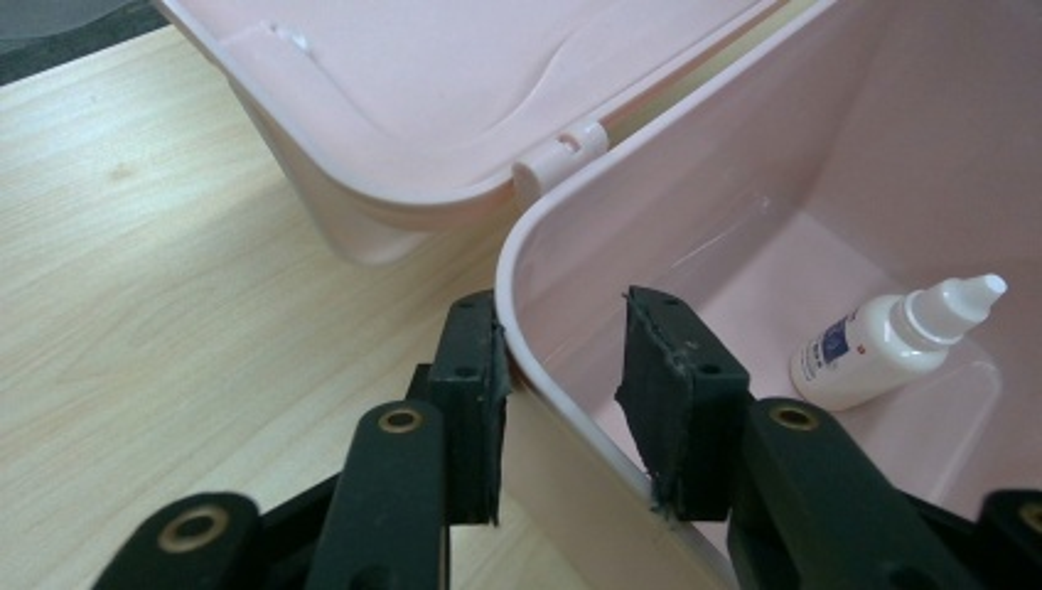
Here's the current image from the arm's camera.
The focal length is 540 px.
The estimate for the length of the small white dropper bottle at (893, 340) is 8.0 centimetres.
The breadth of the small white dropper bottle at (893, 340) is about 3.0 centimetres.
